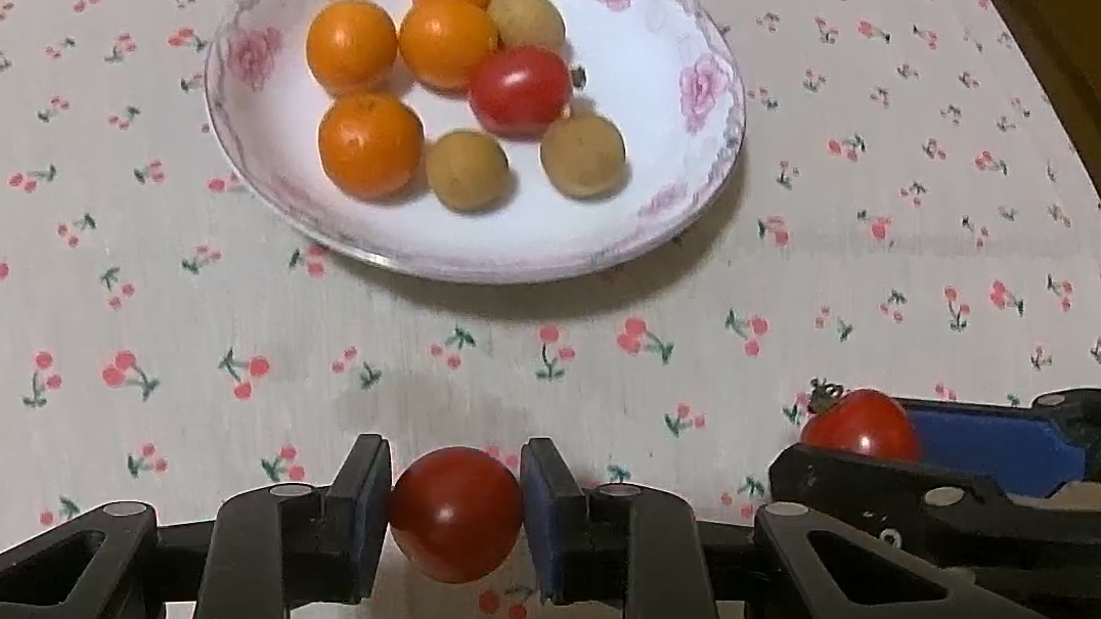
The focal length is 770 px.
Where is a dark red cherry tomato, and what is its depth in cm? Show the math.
Pixel: (453, 506)
Opposite edges: (408, 556), (506, 468)
Apparent span = √((506 - 408)² + (556 - 468)²) = 132 px
Physical span ≈ 2.6 cm
Distance from the camera = focal length × physical span / apparent span = 770 × 2.6 / 132 = 15.2 cm
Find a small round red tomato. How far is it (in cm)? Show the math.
Pixel: (522, 86)
Opposite edges: (485, 60), (554, 119)
Apparent span = √((554 - 485)² + (119 - 60)²) = 91 px
Physical span ≈ 3.2 cm
Distance from the camera = focal length × physical span / apparent span = 770 × 3.2 / 91 = 27.1 cm
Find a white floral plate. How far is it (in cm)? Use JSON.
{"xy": [664, 77], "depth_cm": 28.2}
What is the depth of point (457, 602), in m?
0.196
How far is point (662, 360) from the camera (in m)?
0.238
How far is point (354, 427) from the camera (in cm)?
22.0
